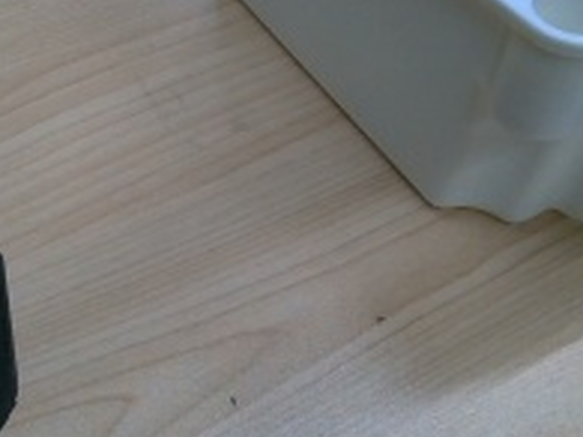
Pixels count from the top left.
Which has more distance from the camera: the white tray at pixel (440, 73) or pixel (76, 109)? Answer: pixel (76, 109)
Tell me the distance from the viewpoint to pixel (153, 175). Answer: roughly 8.1 inches
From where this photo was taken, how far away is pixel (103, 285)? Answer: roughly 7.1 inches
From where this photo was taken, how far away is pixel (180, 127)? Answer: roughly 8.6 inches
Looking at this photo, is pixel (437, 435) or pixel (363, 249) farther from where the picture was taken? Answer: pixel (363, 249)
